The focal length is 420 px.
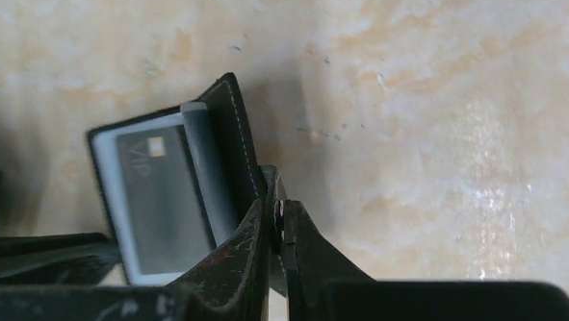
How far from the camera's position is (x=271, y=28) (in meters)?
0.24

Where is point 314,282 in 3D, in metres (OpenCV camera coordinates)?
(0.006, 0.022, 0.078)

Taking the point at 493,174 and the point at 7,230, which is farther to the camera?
the point at 7,230

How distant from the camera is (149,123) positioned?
239 millimetres

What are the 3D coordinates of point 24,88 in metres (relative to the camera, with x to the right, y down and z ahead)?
(-0.173, -0.048, 0.278)

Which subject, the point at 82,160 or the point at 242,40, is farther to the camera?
the point at 82,160

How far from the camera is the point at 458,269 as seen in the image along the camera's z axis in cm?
22.5

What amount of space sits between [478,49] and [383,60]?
0.160 ft

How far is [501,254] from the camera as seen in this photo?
22.0cm

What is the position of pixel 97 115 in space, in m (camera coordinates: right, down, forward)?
(-0.119, -0.029, 0.267)

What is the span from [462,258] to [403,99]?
92mm

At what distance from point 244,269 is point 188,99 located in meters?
0.18

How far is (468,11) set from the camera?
0.693 ft

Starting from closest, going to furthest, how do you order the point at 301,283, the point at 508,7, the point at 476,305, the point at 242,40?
the point at 476,305, the point at 301,283, the point at 508,7, the point at 242,40

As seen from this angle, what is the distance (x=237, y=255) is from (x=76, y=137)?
22.1cm

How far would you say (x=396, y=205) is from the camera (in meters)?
0.23

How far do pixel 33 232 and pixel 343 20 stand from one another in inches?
9.77

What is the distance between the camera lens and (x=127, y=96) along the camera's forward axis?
261mm

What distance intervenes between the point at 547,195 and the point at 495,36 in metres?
0.09

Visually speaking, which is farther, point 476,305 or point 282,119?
point 282,119

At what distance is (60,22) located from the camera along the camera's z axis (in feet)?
0.88

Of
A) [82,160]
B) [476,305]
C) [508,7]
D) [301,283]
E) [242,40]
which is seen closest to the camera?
[476,305]

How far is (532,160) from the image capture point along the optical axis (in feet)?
0.69
